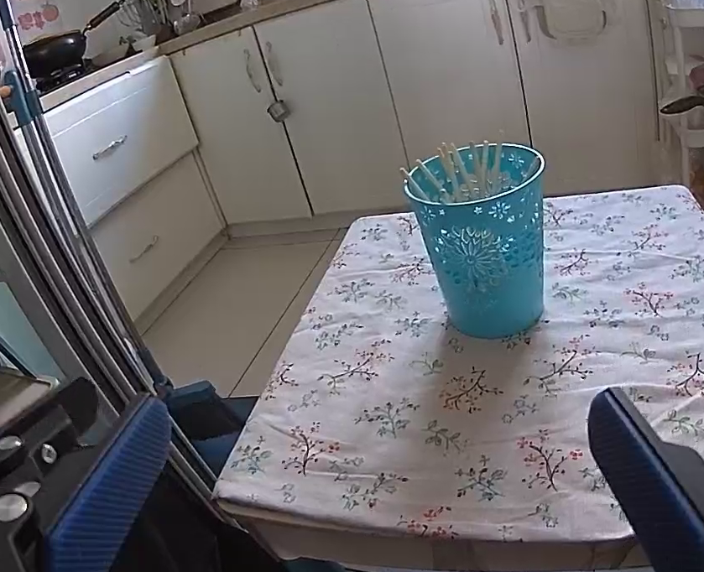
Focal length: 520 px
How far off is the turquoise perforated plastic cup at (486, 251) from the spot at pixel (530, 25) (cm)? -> Taking depth into account, the spot at pixel (530, 25) and the turquoise perforated plastic cup at (486, 251) are 99.8 centimeters apart.
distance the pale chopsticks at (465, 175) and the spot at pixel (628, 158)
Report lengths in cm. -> A string stretched from the pale chopsticks at (465, 175) to the spot at pixel (628, 158) would measure 101.5 centimeters.
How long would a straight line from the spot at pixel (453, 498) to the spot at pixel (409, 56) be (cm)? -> Going straight from the spot at pixel (453, 498) to the spot at pixel (409, 56) covers 121.7 centimeters.
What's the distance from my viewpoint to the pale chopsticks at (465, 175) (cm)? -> Relative to the camera, the pale chopsticks at (465, 175) sit at a depth of 49.0 centimeters.
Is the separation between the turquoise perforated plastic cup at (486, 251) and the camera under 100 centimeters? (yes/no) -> yes
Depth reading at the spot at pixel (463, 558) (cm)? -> By my estimate, the spot at pixel (463, 558) is 33.7 centimeters from the camera.
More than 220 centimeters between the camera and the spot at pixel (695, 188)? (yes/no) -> no
